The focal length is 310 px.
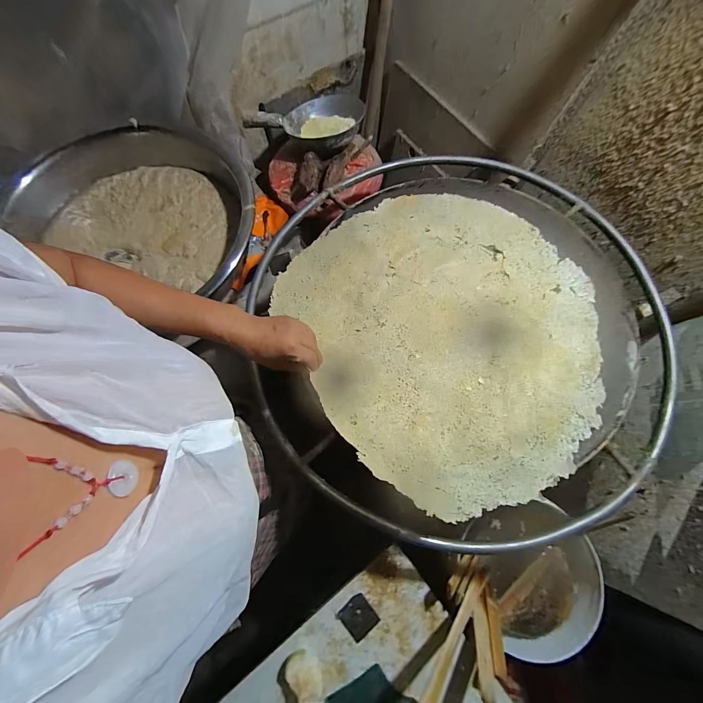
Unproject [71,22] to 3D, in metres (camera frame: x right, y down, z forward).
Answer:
(-0.576, -0.677, 0.632)

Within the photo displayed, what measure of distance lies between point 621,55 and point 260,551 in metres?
1.147

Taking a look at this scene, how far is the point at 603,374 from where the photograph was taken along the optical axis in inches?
21.09

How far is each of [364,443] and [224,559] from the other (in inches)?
9.29

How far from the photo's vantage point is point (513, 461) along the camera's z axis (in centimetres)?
50.0

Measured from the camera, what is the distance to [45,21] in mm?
623

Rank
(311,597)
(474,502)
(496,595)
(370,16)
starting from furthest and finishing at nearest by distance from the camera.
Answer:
(370,16) → (311,597) → (496,595) → (474,502)

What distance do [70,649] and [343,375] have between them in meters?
0.405

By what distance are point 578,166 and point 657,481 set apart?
753 mm

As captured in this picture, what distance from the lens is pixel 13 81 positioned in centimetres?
66.9

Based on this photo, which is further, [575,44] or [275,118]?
[275,118]

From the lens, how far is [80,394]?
20.2 centimetres

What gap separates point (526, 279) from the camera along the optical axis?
606 mm

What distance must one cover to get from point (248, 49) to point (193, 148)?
374 mm

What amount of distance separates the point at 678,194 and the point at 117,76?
126.6 cm

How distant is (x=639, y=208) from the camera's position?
2.285 ft

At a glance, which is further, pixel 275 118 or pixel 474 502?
pixel 275 118

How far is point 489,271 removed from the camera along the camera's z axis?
24.06 inches

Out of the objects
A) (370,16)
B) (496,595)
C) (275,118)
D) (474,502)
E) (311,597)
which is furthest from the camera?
(370,16)

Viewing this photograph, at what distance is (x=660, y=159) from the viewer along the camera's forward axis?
0.627 m

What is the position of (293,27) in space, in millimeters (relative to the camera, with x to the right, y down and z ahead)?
(-161, -903, 856)

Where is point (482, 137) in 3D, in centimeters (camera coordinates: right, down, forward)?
(40.0, -65.4, 93.9)

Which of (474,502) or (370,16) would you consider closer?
(474,502)
